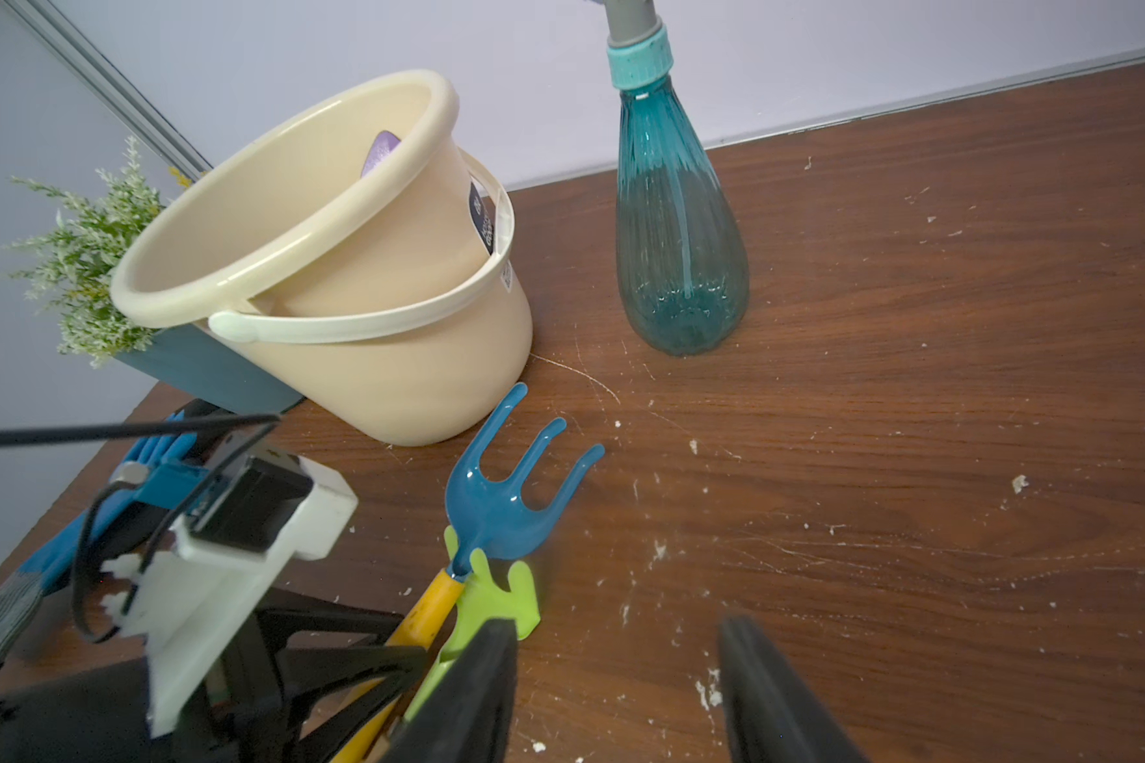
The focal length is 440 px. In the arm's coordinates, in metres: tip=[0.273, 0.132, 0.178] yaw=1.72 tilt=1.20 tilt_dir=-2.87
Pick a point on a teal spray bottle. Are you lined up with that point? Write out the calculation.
Teal spray bottle: at (683, 271)
Going straight down, the gripper lands at: (698, 731)
Gap right in the image ≈ 0.032 m (as if seen from straight overhead; perspective puts the point's pixel left of the landing spot)
Gap up in the image ≈ 0.212 m
Image right, in the arm's axes = (cos(yaw), sin(yaw)) = (cos(1.72), sin(1.72)) = (-0.149, 0.989)
Image up, in the arm's axes = (-sin(yaw), cos(yaw)) = (-0.989, -0.149)
Move = gap right × image right + gap up × image up = 0.032 × (-0.149, 0.989) + 0.212 × (-0.989, -0.149) = (-0.214, 0.000) m
Goal = tip + move = (0.273, 0.132) + (-0.214, 0.000) = (0.059, 0.132) m
Distance to move = √((-0.214)² + 0.000²) = 0.214 m
Lined up (within 0.02 m)? 0.214 ≥ 0.02, so no
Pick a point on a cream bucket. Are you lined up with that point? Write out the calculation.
Cream bucket: at (336, 271)
Going straight down, the gripper lands at: (698, 731)
Gap right in the image ≈ -0.132 m
Gap up in the image ≈ 0.158 m
Image right, in the arm's axes = (cos(yaw), sin(yaw)) = (cos(1.72), sin(1.72)) = (-0.149, 0.989)
Image up, in the arm's axes = (-sin(yaw), cos(yaw)) = (-0.989, -0.149)
Move = gap right × image right + gap up × image up = -0.132 × (-0.149, 0.989) + 0.158 × (-0.989, -0.149) = (-0.137, -0.154) m
Goal = tip + move = (0.273, 0.132) + (-0.137, -0.154) = (0.136, -0.022) m
Distance to move = √((-0.137)² + (-0.154)²) = 0.206 m
Lined up (within 0.02 m)? 0.206 ≥ 0.02, so no
